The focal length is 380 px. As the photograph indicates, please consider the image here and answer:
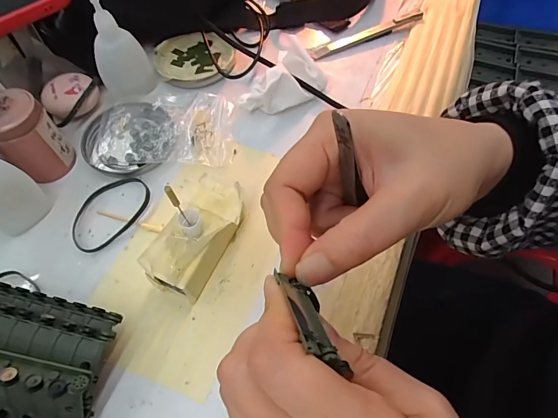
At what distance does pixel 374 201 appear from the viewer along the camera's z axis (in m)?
0.161

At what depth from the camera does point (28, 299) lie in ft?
0.790

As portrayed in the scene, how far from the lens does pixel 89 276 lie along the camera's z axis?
0.279 metres

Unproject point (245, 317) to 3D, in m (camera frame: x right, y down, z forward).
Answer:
(-0.023, 0.074, 0.259)

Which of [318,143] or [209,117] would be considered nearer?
[318,143]

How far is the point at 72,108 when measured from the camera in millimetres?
346

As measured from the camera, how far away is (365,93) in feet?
1.180

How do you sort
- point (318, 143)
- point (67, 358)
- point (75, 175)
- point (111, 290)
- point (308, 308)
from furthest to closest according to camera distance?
point (75, 175)
point (111, 290)
point (67, 358)
point (318, 143)
point (308, 308)

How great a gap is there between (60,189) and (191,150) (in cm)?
11.4

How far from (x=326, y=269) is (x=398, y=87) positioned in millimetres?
257

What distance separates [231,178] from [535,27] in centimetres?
62.0

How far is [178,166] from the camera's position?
31.5cm

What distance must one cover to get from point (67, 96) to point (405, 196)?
1.050 feet

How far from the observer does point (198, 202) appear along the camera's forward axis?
0.884 feet

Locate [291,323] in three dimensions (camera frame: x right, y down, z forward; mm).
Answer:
(5, 41, 137)

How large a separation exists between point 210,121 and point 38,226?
0.538 feet

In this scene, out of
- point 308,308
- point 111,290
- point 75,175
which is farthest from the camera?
point 75,175

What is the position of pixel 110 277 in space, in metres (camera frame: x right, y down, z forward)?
(-0.124, 0.051, 0.279)

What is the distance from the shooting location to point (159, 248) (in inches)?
9.81

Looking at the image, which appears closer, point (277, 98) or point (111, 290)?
point (111, 290)

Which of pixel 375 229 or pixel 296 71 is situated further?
pixel 296 71

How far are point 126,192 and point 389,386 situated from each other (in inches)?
9.87

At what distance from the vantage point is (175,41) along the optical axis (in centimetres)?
39.7
